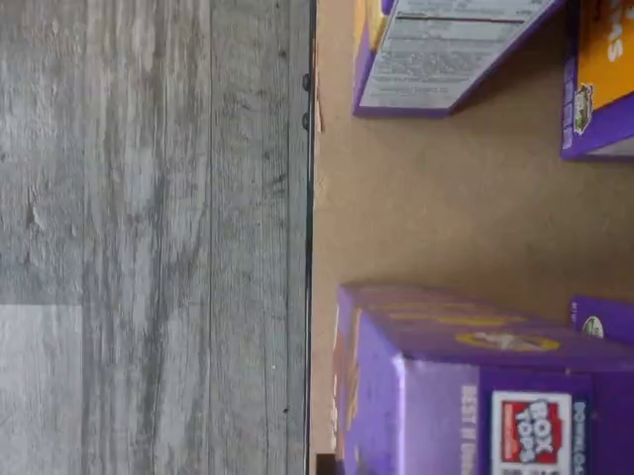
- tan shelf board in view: true
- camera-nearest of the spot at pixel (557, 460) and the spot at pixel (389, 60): spot at pixel (557, 460)
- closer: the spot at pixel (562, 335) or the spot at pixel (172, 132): spot at pixel (562, 335)
